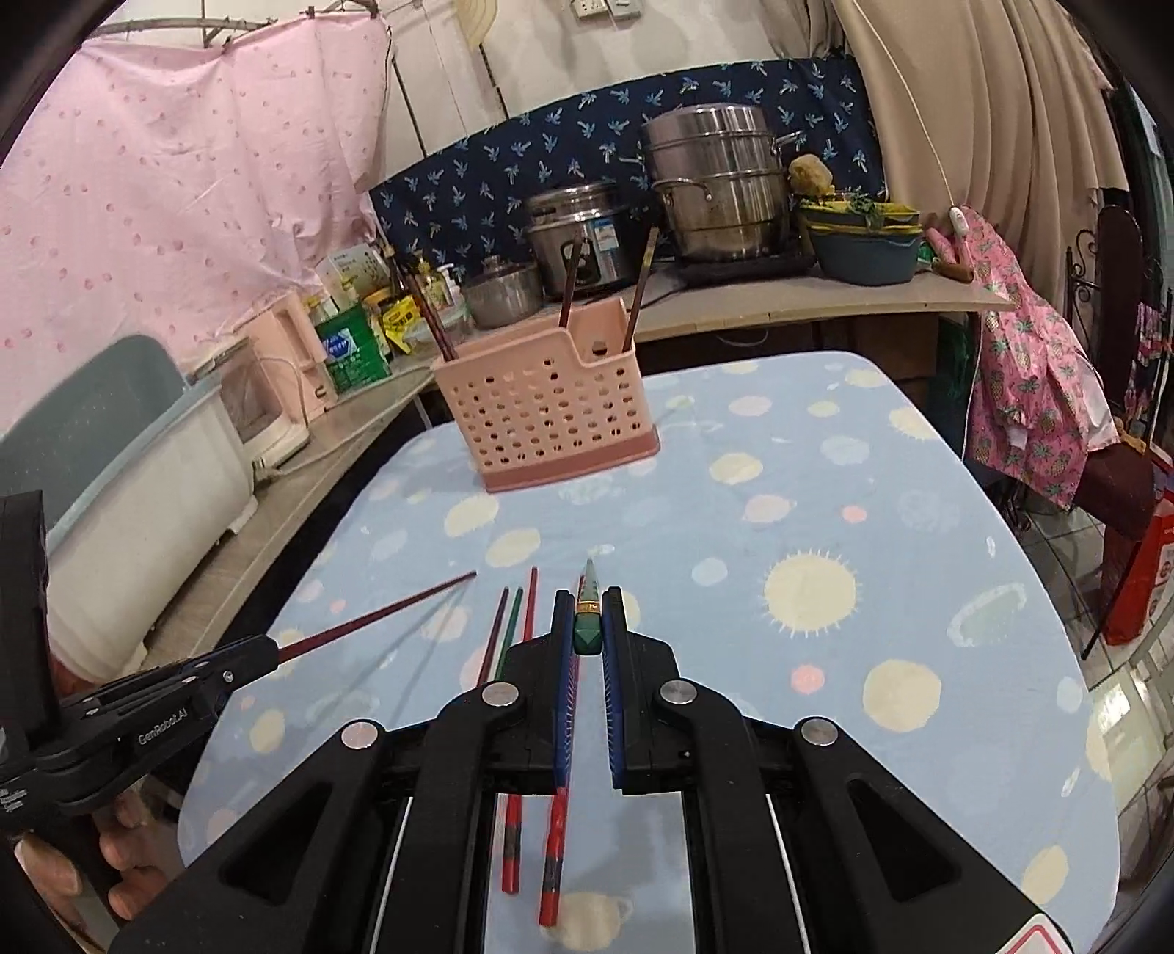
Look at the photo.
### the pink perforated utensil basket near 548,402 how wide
Somewhere near 18.1 centimetres.

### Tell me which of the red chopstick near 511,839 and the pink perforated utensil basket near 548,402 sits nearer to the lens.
The closer one is the red chopstick.

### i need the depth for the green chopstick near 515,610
Depth: 32.4 centimetres.

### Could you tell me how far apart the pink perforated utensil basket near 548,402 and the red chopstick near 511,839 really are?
34.5 centimetres or so.

